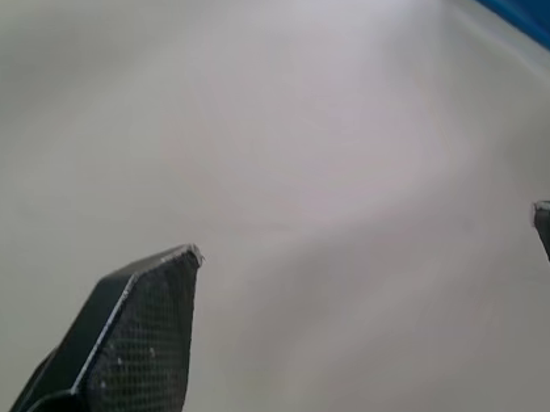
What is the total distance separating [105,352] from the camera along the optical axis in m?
0.07

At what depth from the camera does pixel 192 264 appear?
0.335 ft

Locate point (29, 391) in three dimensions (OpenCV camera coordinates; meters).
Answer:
(-0.029, 0.022, 0.063)

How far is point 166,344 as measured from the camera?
0.09 metres

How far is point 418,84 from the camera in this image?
0.21m

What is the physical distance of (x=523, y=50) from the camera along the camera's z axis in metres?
0.21

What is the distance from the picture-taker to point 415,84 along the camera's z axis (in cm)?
20.6

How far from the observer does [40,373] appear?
0.07 metres

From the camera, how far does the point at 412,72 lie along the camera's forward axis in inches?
8.27

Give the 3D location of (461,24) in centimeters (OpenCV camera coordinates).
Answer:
(8.1, -8.0, 22.1)

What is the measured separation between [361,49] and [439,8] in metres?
0.04

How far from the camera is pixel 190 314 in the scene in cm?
9.8

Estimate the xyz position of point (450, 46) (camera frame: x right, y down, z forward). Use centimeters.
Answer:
(7.5, -6.8, 21.5)
